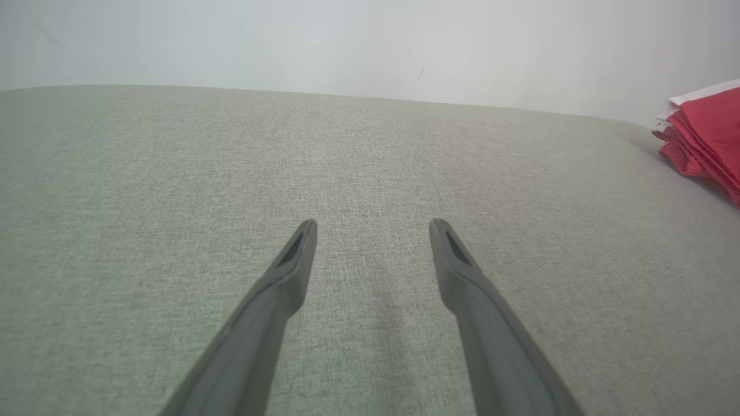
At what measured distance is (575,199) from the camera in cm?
24.3

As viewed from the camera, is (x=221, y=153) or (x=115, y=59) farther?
(x=115, y=59)

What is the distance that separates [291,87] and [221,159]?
36.4 cm

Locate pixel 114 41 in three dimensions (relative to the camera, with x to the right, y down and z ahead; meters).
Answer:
(-0.395, -0.276, 0.404)

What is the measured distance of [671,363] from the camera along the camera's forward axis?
0.505 ft

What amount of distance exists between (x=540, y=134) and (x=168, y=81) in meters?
0.575

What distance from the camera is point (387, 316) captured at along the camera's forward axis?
0.144m

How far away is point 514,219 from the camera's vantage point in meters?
0.210

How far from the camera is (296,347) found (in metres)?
0.127

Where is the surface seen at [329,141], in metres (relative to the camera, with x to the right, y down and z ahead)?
(-0.038, -0.071, 0.250)

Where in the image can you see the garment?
(708,136)

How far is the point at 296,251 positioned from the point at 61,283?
132mm

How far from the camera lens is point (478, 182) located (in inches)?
9.33

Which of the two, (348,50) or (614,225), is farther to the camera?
(348,50)

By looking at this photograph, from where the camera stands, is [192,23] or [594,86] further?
[594,86]

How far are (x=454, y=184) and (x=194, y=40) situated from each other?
1.568 ft

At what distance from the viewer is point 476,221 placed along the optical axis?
0.660 feet

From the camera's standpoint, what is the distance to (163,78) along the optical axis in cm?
45.2
